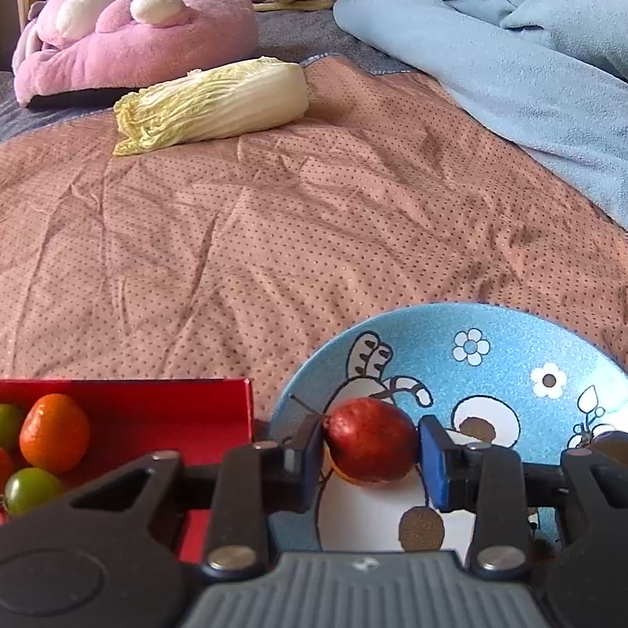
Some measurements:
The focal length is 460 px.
<question>If a scanner read the photo column by column starting from the left, which would it reach first: the pink plush toy or the dark red fruit located at (372,440)?</question>
<answer>the pink plush toy</answer>
<question>If the arm is centered on the dark red fruit located at (372,440) and needs to be centered on the pink plush toy, does it move right or left in the camera view?</question>
<answer>left</answer>
<question>Assuming they are the same real size, which would fill more of this camera's frame, the pink plush toy or the dark red fruit located at (372,440)?</question>
<answer>the dark red fruit</answer>
<question>Is the horizontal gap from the blue cartoon plate located at (503,375) to the left edge bigger than half the image width?</question>
<answer>yes</answer>
<question>A rangefinder aimed at the dark red fruit located at (372,440) accidentally measured the pink plush toy instead. Is the resulting reading for the dark red fruit located at (372,440) too high or too low?</question>
<answer>too high</answer>
